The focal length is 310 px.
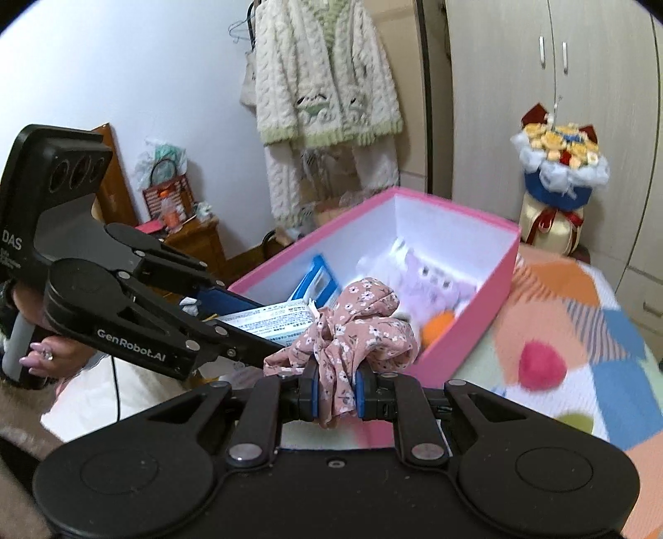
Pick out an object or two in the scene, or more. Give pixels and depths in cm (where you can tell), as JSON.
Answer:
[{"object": "pink fuzzy ball", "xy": [542, 366], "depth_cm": 27.5}, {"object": "patchwork bedspread", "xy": [621, 332]}, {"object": "pink floral scrunchie", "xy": [346, 332], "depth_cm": 13.1}]

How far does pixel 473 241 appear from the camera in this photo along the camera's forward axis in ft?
1.24

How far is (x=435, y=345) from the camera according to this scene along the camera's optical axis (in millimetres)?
220

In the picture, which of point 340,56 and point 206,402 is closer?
point 206,402

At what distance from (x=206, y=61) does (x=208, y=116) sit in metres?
0.30

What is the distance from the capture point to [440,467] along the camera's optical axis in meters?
0.05

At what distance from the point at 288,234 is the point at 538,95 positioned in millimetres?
1234

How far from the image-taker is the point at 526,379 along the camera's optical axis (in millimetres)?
286

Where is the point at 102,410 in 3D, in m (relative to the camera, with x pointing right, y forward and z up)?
(-0.567, 0.552, -0.289)

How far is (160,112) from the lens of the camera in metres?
1.08

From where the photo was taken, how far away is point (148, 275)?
170 millimetres

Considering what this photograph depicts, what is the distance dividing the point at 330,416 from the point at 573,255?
91.4 centimetres

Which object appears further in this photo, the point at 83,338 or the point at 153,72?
the point at 153,72

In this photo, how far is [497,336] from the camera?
0.36 metres

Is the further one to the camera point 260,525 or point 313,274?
point 313,274

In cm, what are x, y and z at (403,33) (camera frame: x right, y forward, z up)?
(26.5, 86.6, 100.4)

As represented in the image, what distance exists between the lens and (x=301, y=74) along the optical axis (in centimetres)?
83.6

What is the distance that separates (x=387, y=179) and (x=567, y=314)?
42.66 inches
